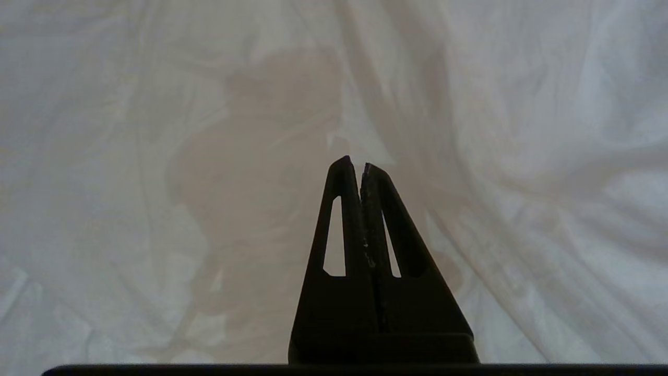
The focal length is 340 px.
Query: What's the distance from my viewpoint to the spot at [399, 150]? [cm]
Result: 18.7
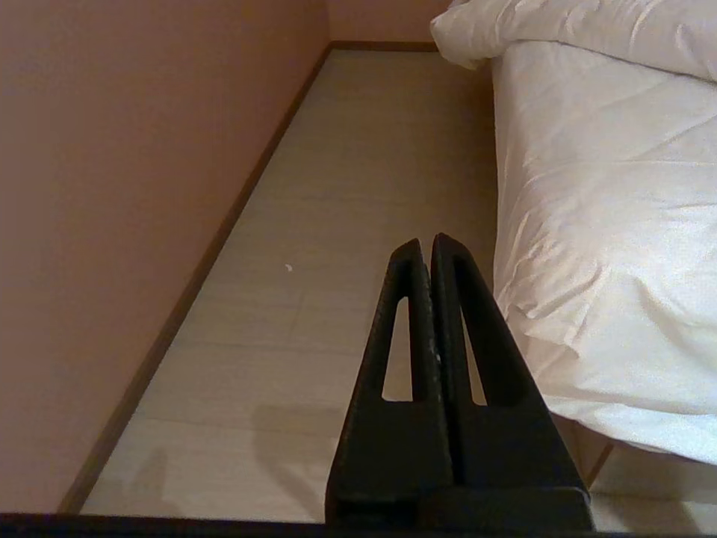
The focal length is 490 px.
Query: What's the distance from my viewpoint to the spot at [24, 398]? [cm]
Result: 74.1
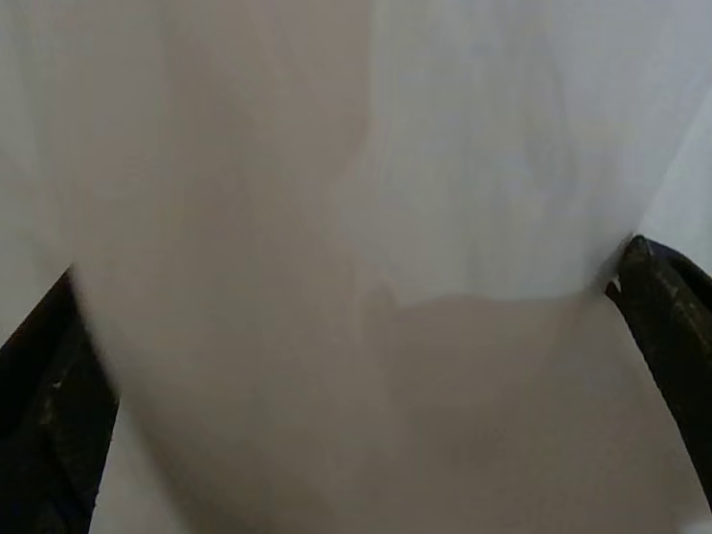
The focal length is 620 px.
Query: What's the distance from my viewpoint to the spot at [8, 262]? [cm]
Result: 10.6
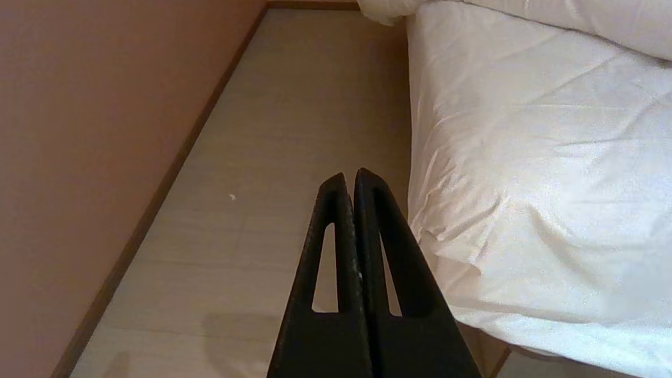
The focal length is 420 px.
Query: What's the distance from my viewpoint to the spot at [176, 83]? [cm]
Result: 130.0
